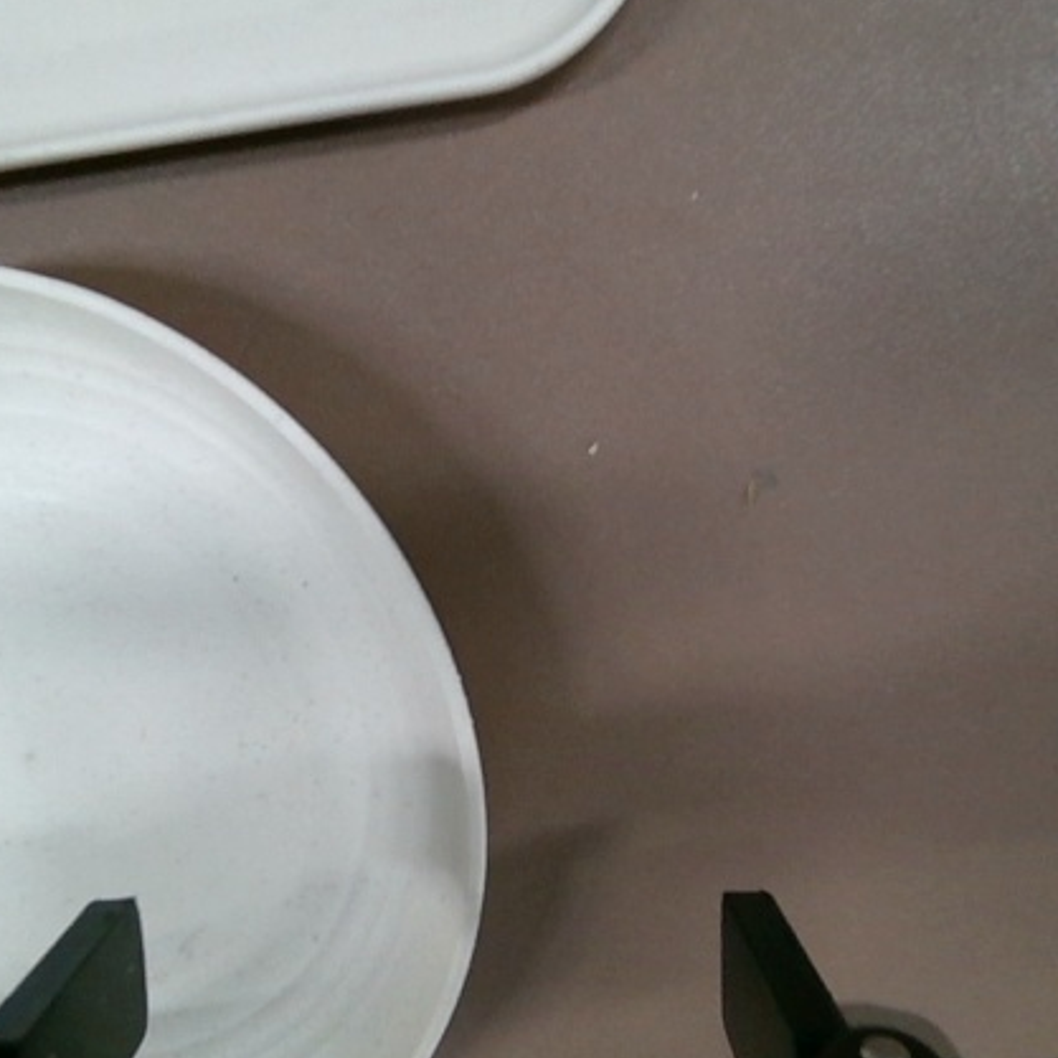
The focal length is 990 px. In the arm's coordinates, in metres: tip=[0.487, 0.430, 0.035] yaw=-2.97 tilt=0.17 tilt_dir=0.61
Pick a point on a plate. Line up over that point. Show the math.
Plate: pixel (54, 633)
Going straight down, the gripper lands at: (448, 874)
Offset right in the picture: about -0.084 m
Offset up in the picture: about 0.037 m
Picture right, in the arm's axes = (cos(yaw), sin(yaw)) = (cos(-2.97), sin(-2.97)) = (-0.985, -0.171)
Picture up, in the arm's axes = (-sin(yaw), cos(yaw)) = (0.171, -0.985)
Move = offset right * picture right + offset up * picture up = -0.084 * (-0.985, -0.171) + 0.037 * (0.171, -0.985) = (0.089, -0.022) m
New position = tip + move = (0.487, 0.430) + (0.089, -0.022) = (0.576, 0.408) m
Distance to move = sqrt(0.089^2 + (-0.022)^2) = 0.092 m
Lined up to begin with (within 0.02 m)? 0.092 >= 0.02, so no
